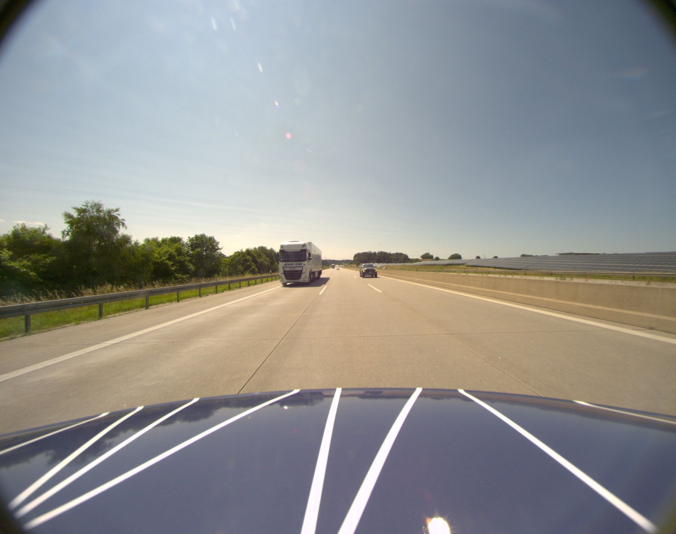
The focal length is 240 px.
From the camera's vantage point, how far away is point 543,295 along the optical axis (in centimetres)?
778

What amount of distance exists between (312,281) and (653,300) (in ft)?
72.4

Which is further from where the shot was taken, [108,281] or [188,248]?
[188,248]

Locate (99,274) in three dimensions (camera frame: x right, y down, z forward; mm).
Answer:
(-25949, 480, 25700)

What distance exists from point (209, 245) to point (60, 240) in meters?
24.7

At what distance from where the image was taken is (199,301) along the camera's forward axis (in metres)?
12.8

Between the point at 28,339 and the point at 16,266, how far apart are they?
24013 mm

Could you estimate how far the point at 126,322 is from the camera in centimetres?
804

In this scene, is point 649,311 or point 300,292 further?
point 300,292

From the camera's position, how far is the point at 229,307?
10387 mm

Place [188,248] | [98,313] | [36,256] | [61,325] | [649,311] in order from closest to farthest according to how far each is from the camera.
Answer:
[649,311] < [61,325] < [98,313] < [36,256] < [188,248]

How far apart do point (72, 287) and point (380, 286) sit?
30.8m

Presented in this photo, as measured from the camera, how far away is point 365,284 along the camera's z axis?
68.5ft

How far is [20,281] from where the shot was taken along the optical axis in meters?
20.3

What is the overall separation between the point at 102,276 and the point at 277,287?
21123mm

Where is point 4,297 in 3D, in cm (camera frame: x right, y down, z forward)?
(-2765, 232, 1961)

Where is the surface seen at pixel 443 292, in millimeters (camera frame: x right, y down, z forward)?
(5929, 1279, 13525)

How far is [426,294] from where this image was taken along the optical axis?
1269cm

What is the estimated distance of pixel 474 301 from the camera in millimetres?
10150

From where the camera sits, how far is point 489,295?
10.5 meters

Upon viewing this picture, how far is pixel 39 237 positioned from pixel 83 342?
100ft

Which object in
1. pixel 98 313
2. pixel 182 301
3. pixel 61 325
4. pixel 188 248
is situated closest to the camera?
pixel 61 325

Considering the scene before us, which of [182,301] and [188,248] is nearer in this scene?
[182,301]
